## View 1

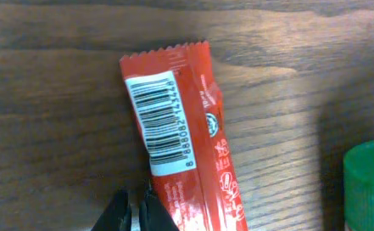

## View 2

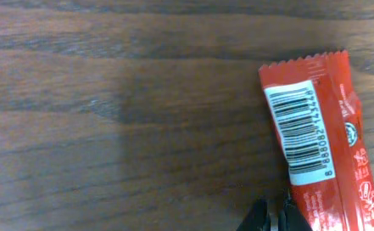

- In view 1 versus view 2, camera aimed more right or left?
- right
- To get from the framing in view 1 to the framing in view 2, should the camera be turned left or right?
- left
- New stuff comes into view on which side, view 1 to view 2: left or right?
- left
